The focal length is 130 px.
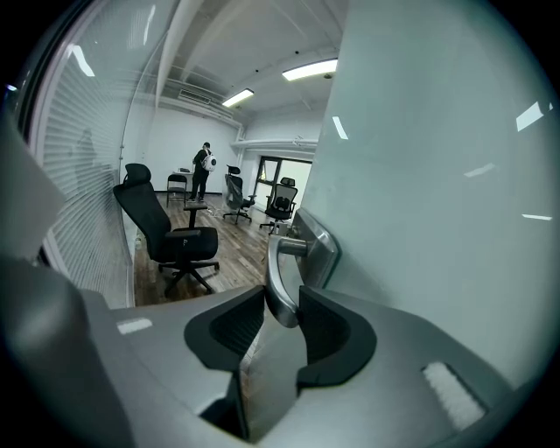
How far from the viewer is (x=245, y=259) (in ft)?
6.108

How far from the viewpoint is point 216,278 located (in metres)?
1.376

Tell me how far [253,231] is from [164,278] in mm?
1840

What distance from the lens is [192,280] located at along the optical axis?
3.950 ft

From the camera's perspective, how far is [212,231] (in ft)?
4.293

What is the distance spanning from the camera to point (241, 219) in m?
3.146

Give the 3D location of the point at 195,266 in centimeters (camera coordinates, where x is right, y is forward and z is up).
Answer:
(-93.4, 125.9, -48.8)

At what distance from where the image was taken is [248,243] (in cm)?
226.0

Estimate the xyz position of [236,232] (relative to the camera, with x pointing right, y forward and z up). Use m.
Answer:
(-0.875, 2.507, -0.210)

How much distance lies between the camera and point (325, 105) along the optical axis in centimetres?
235.5

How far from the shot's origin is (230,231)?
2.463 meters

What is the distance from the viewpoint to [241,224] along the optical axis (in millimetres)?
2890

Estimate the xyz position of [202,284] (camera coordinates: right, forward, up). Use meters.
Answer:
(-0.834, 1.207, -0.668)

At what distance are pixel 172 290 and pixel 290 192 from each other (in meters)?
2.627
